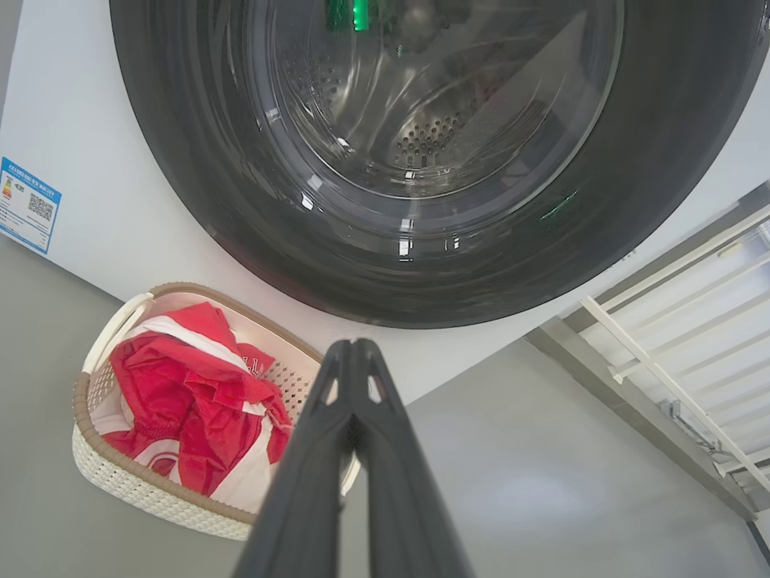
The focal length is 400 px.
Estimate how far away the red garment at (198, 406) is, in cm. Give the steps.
Actual size: about 18.4 cm
Edge pixels: (124, 341), (247, 450)
Apparent size = sqrt((247 - 124)^2 + (450 - 341)^2) = 164 px
Distance = focal length * actual size / apparent size = 400 * 18.4 / 164 = 44.9 cm
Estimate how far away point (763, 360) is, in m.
1.56
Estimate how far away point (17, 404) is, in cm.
42.9
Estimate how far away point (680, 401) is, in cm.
178.2
